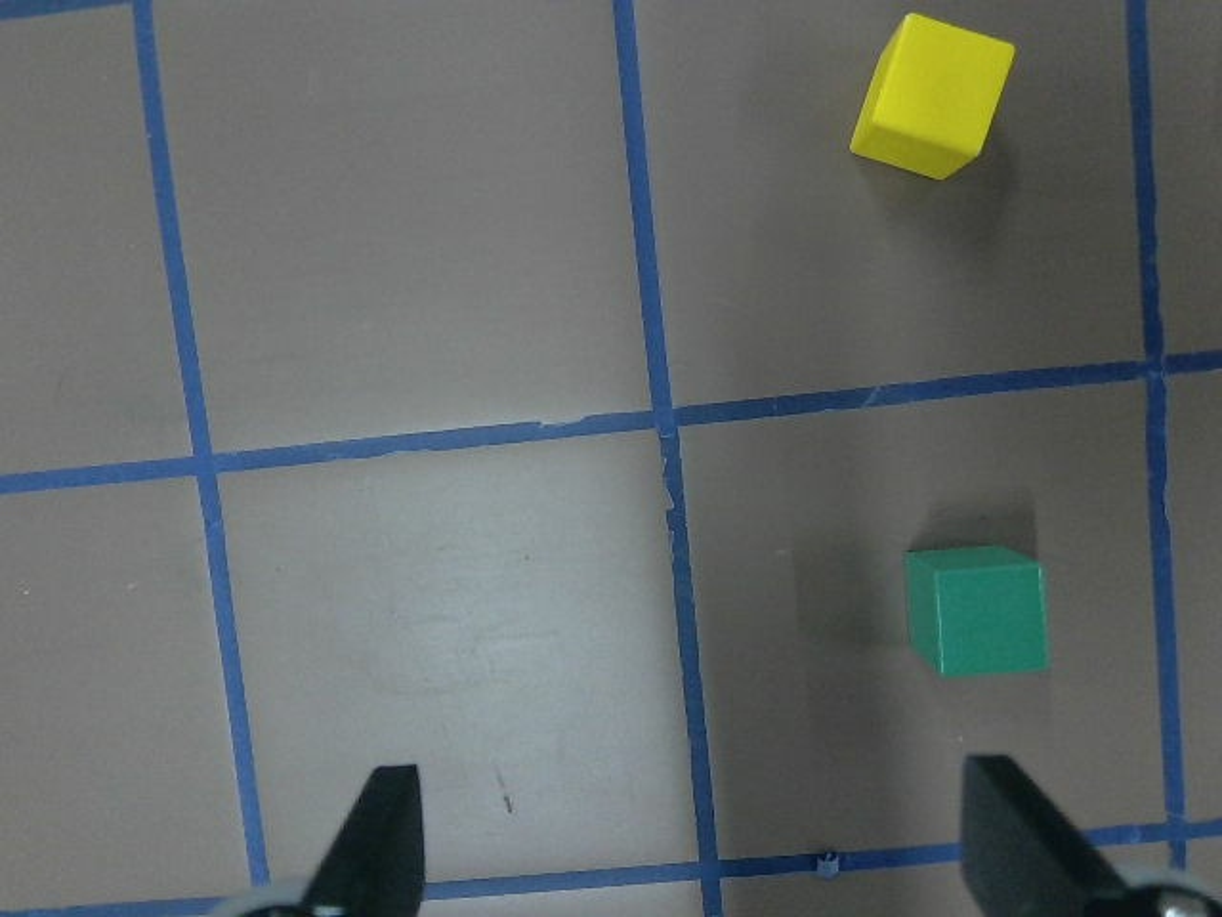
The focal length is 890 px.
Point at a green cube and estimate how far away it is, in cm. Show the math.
Pixel: (978, 619)
Endpoints: (910, 615), (1045, 606)
Size in the image = √((1045 - 910)² + (615 - 606)²) = 135 px
Physical size ≈ 6.2 cm
Depth = focal length · physical size / size in the image = 890 · 6.2 / 135 = 40.9 cm
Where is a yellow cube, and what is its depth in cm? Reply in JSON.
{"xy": [940, 75], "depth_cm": 38.3}
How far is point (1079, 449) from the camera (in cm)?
44.2
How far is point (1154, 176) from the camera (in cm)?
43.0
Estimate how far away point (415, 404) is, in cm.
45.5
